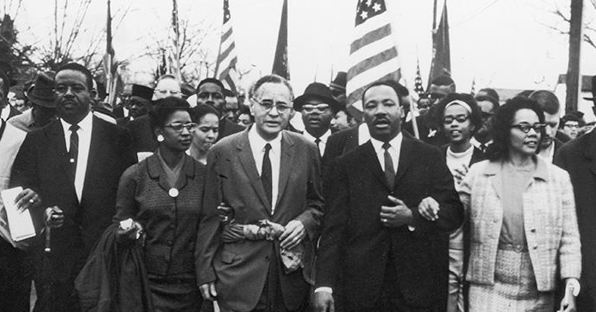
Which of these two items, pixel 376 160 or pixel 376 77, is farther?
pixel 376 77

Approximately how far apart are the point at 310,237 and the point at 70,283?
1.57m

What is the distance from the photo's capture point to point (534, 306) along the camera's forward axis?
18.7 feet

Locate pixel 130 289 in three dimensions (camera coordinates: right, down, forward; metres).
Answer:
(-1.03, 0.82, 6.00)

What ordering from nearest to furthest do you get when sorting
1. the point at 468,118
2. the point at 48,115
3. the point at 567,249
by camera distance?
the point at 567,249 < the point at 468,118 < the point at 48,115

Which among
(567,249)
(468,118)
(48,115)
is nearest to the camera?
(567,249)

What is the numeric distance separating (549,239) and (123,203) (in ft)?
8.60

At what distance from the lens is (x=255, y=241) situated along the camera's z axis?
6156 millimetres

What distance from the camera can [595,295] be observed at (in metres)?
5.75

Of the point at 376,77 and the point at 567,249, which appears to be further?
the point at 376,77

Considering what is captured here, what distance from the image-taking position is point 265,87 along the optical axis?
6483 millimetres

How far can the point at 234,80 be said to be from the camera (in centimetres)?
1538

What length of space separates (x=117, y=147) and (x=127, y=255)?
88 centimetres

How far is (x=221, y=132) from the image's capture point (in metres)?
9.28

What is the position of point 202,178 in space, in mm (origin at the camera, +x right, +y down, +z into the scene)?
(-616, 148, 6334)

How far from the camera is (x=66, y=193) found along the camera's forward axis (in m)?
6.37

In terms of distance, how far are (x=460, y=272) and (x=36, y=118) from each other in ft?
14.0

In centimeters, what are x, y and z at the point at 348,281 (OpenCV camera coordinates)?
(32, 79, 614)

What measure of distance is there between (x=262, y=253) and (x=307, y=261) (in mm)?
322

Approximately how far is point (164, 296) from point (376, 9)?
305 cm

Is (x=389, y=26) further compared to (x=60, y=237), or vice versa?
(x=389, y=26)

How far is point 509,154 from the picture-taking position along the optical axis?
5.92 metres

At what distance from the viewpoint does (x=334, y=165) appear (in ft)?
20.7
